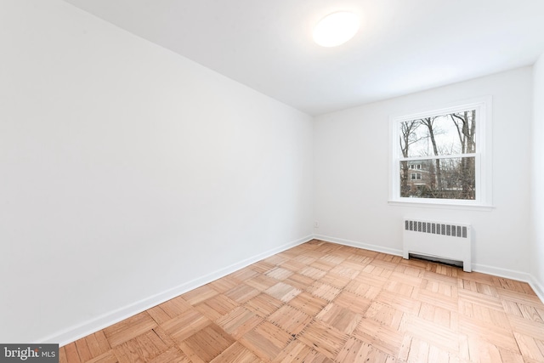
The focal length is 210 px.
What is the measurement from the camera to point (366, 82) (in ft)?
9.52

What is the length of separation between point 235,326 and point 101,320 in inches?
43.4

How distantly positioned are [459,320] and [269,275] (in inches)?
74.2

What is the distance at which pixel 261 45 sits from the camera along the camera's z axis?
2.12 m

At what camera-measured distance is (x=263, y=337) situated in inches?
65.4

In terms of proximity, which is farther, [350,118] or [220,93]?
[350,118]

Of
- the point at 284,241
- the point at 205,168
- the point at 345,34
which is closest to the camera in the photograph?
the point at 345,34

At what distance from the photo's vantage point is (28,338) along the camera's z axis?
4.83 ft

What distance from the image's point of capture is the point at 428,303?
2.10 m

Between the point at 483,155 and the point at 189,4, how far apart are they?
12.2ft

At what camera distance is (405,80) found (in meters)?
2.82

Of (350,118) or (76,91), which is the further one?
(350,118)

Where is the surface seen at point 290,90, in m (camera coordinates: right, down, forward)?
(0.27, -1.37, 3.18)

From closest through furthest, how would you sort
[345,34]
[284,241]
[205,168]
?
[345,34]
[205,168]
[284,241]

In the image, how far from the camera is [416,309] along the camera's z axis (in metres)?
2.00

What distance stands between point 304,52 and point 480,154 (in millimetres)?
2675

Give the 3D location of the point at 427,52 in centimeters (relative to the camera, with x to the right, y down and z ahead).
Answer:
(162, -135, 220)

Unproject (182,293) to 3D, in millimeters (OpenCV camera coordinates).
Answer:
(-971, 1214, 2289)

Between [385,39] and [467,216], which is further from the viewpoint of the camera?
[467,216]

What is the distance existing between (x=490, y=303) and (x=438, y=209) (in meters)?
1.28

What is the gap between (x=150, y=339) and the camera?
164cm

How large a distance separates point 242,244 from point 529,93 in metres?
3.97

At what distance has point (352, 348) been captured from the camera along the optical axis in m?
1.54
